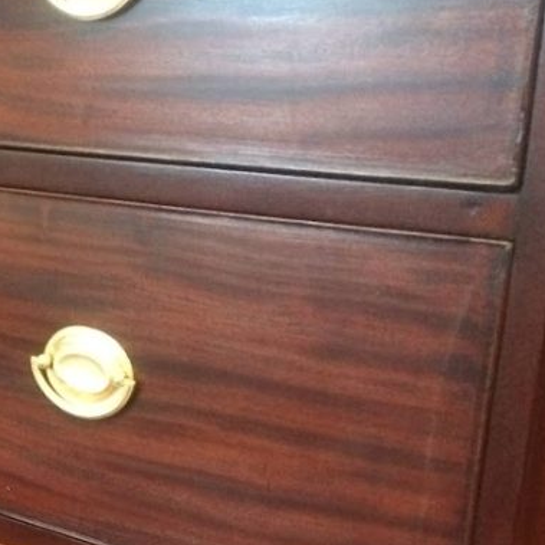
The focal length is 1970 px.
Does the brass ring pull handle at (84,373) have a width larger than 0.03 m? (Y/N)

Y

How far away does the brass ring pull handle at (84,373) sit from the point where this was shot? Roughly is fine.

approx. 1.4 m

